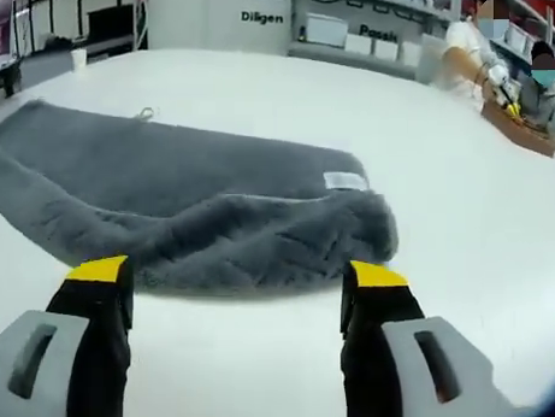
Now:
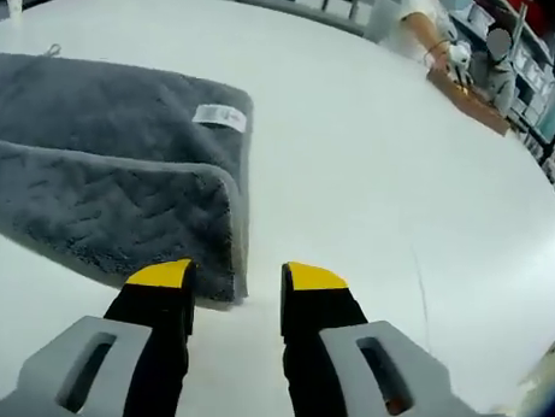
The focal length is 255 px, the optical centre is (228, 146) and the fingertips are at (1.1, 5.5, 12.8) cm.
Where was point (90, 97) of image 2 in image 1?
[215, 168]
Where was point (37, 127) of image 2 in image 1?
[167, 199]
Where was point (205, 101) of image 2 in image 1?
[328, 169]
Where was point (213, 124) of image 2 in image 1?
[343, 188]
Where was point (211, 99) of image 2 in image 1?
[332, 166]
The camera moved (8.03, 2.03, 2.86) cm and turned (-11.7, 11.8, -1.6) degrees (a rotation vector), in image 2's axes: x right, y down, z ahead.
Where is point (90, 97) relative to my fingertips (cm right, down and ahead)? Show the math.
In image 1: (215, 168)
Lens distortion: too large to triangulate
Depth by eye: about 24.8 cm
Right of the camera: about -15.1 cm
Down from the camera: about -5.5 cm
Offset = (right, down, depth) - fingertips = (-15.1, -5.5, 24.8) - (1.1, 5.5, 12.8) = (-16.2, -11.0, 12.0) cm
Between the fingers? no
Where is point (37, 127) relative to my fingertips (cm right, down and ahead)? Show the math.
In image 1: (167, 199)
Lens distortion: too large to triangulate
Depth by eye: about 19.8 cm
Right of the camera: about -18.6 cm
Down from the camera: about -1.9 cm
Offset = (right, down, depth) - fingertips = (-18.6, -1.9, 19.8) - (1.1, 5.5, 12.8) = (-19.7, -7.4, 7.0) cm
Between the fingers? no
